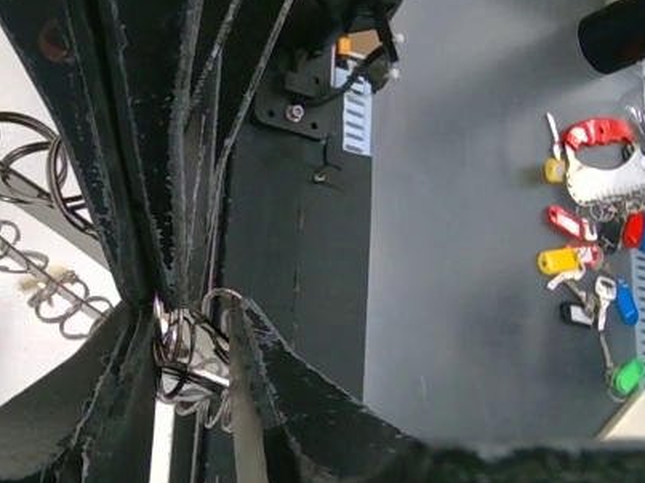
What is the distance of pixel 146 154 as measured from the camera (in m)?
0.106

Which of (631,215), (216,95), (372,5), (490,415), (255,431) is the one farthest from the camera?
(631,215)

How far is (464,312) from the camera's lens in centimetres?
63.3

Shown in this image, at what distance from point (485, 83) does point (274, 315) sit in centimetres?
33.4

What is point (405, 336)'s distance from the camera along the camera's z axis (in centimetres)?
59.0

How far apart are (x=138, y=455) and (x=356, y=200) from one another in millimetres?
485

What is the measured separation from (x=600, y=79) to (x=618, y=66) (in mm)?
21

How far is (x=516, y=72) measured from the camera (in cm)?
72.8

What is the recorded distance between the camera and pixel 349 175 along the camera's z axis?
0.584 metres

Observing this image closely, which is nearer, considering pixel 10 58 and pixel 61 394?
pixel 61 394

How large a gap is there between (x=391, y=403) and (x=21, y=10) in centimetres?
51.3

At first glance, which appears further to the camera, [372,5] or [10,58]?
[372,5]

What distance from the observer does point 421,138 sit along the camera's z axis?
642 millimetres

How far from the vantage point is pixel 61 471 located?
0.056 m

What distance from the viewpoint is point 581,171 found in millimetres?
751

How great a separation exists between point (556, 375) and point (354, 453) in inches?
25.74

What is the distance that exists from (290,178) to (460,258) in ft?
0.594

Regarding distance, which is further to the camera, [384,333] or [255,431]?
[384,333]

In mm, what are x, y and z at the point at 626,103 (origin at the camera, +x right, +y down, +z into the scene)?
(324, -151, 817)

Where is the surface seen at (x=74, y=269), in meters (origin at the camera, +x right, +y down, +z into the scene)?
(-0.162, 0.019, 0.436)

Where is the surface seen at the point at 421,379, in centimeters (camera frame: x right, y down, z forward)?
(7.8, 11.3, 59.2)

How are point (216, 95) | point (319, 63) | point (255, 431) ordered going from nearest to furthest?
point (255, 431), point (216, 95), point (319, 63)

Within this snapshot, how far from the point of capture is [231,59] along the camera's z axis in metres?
0.137
